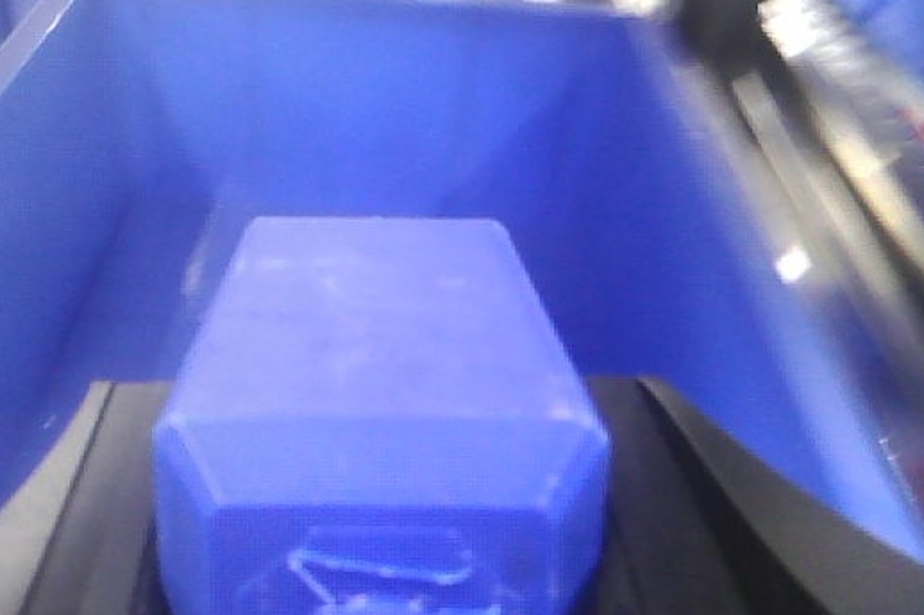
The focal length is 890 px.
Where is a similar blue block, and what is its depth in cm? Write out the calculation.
Pixel: (385, 447)
Endpoints: (156, 438), (604, 438)
Size in the image = 604 - 156 = 448 px
Real size ~ 3.9 cm
Depth = focal length * real size / size in the image = 890 * 3.9 / 448 = 7.7 cm
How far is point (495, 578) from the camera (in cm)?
7.4
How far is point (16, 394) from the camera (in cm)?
43.9
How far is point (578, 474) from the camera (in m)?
0.076
